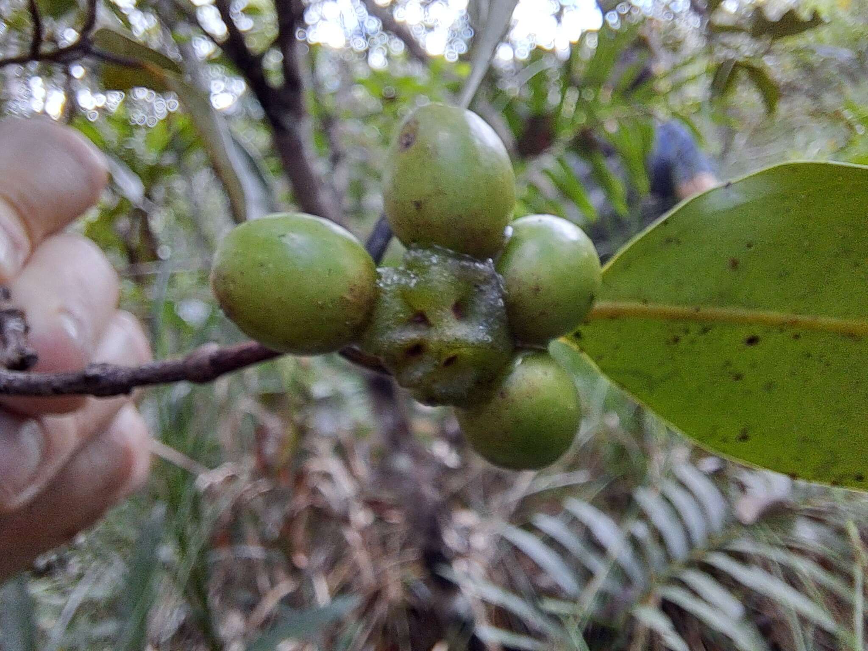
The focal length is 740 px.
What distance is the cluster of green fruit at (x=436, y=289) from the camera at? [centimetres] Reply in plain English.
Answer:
Maybe 14.0 centimetres.
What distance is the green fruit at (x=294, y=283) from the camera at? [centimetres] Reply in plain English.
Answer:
Maybe 13.0 centimetres.
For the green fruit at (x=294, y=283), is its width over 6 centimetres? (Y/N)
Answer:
N
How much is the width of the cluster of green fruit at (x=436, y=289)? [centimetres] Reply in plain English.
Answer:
6.9 centimetres, roughly.
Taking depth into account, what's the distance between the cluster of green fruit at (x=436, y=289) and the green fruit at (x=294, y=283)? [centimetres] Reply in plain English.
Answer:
Somewhere around 2.7 centimetres.
